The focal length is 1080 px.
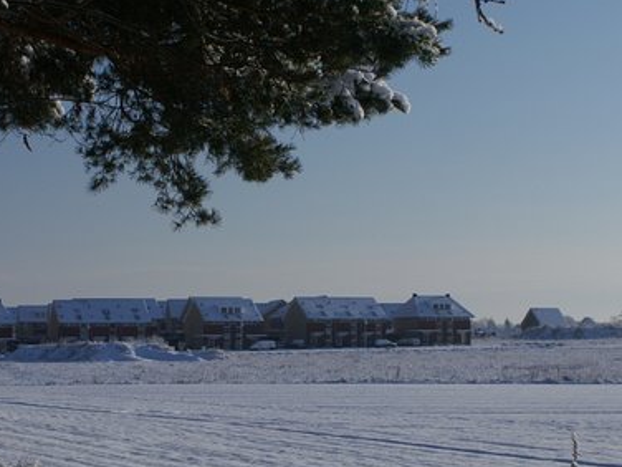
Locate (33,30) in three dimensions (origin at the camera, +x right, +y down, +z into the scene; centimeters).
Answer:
(-193, -139, 760)

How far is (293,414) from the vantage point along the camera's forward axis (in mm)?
38086

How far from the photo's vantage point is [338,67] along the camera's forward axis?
26.3 ft

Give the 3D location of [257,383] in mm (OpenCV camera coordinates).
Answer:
(-3076, 8543, 61051)

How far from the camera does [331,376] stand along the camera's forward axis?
2544 inches

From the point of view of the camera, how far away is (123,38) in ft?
25.2

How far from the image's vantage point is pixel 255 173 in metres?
8.95

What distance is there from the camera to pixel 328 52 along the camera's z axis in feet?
25.1

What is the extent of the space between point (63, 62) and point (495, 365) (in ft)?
218

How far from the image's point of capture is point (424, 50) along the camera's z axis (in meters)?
7.73

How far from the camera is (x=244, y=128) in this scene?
28.0ft

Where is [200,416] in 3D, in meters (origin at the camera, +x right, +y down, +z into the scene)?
(-3.87, 6.43, 37.50)

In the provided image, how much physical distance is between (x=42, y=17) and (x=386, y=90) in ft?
8.58

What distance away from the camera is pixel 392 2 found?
7.45 m

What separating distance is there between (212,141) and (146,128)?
58 centimetres
